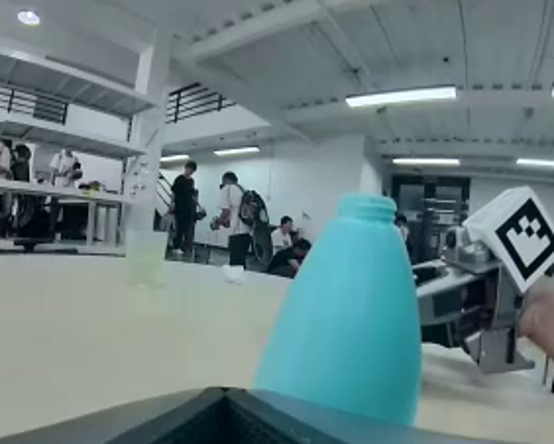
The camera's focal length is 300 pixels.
Depth of the spot at pixel (352, 18) from the viewer?
around 2.52 m

Depth of the spot at pixel (226, 142) from the viewer?
around 5.43 m

Depth of the spot at pixel (289, 77) from the viewer?
around 3.74 m

